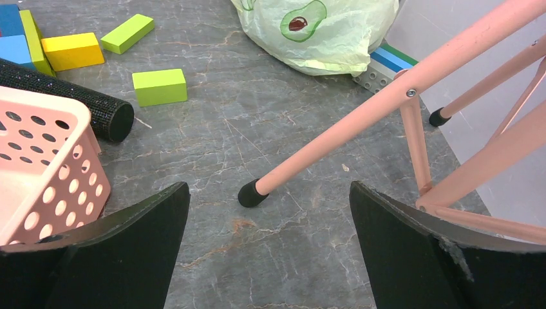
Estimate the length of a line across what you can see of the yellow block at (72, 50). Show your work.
Real size ≈ 3.3 cm
Edges: (70, 35), (75, 67)
Apparent size = √((75 - 70)² + (67 - 35)²) = 32 px
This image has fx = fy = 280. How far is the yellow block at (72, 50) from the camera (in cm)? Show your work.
Depth = focal length · real size / apparent size = 280 · 3.3 / 32 = 28.9 cm
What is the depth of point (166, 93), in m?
0.288
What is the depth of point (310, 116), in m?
0.326
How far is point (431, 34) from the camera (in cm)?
43.4
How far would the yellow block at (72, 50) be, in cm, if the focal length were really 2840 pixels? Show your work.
Depth = focal length · real size / apparent size = 2840 · 3.3 / 32 = 292.9 cm
